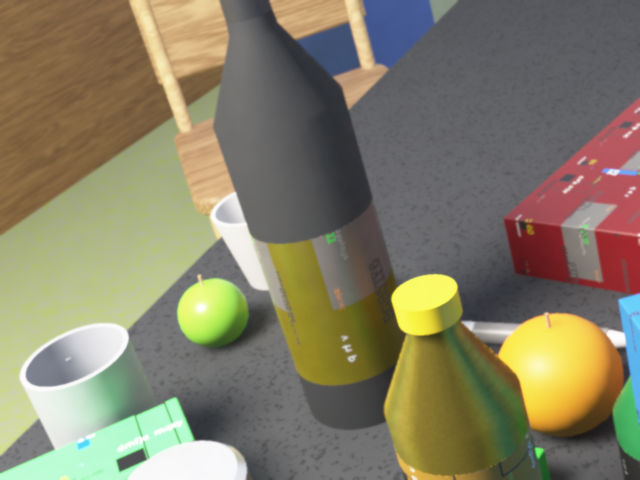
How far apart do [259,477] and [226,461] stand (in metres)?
0.164

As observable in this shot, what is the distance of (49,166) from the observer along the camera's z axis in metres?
3.183

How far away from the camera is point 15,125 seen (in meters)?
3.069

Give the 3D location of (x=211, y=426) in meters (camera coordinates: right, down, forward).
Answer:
(-0.083, 0.143, 0.758)

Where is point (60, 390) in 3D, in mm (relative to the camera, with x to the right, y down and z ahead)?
(-169, 98, 647)

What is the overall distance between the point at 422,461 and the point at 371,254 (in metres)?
0.219

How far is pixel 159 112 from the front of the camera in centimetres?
358.5

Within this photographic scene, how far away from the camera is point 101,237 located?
2801 mm

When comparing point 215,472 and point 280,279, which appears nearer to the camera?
point 215,472

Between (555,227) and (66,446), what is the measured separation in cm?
40.1

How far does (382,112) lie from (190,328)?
0.529 meters

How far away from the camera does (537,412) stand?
0.610m

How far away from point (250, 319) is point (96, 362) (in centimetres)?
19.3

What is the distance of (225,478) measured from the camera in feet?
1.701

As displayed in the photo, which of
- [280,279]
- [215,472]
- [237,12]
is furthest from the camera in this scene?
[280,279]

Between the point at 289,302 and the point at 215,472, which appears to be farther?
the point at 289,302

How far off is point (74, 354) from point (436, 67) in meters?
0.801

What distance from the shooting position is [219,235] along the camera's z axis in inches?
63.22

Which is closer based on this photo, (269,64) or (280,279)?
(269,64)

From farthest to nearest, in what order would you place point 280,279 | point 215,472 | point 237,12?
point 280,279 → point 237,12 → point 215,472

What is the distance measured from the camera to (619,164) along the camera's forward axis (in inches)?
32.90

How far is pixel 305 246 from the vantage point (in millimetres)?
640

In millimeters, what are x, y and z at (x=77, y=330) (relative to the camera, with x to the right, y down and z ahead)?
(-174, 65, 712)
